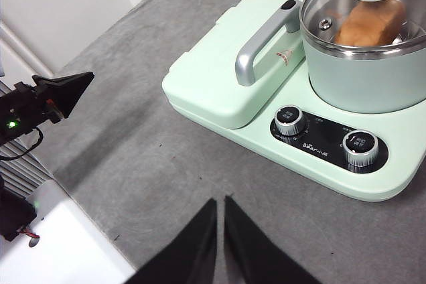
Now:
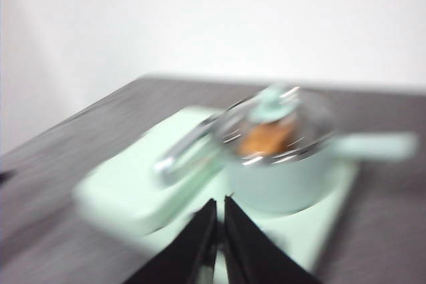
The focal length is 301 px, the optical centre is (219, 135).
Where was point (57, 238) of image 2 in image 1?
[151, 129]
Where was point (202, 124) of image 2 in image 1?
[283, 8]
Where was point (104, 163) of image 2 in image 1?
[183, 59]
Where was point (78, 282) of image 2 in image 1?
[176, 165]
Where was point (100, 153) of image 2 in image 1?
[173, 46]
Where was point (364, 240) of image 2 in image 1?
out of view
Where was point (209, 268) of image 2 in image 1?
on the gripper
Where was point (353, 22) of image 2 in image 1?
out of view
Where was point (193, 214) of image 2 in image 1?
[278, 109]
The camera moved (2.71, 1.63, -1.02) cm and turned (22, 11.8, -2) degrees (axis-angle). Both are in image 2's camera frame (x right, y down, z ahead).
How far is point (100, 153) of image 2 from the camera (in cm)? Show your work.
In image 1: (173, 46)
Lens distortion: small
Corrected for the turn = (173, 46) rotated by (-22, -11.8, 2) degrees = (110, 160)
Shift in x = 110 − 100 = 10 px
Pixels from centre = 110 − 219 = -109 px
Depth = (focal length × move right − pixels from centre × move ahead) ÷ shift = (301 × 2.71 − (-109) × (-1.02)) ÷ 10 = (815.71 − 111.18) ÷ 10 = 704.53 ÷ 10 = 70.5 cm
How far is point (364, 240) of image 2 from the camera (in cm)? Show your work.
In image 1: out of view, so can't triangulate
Estimated depth ≈ 38.9 cm
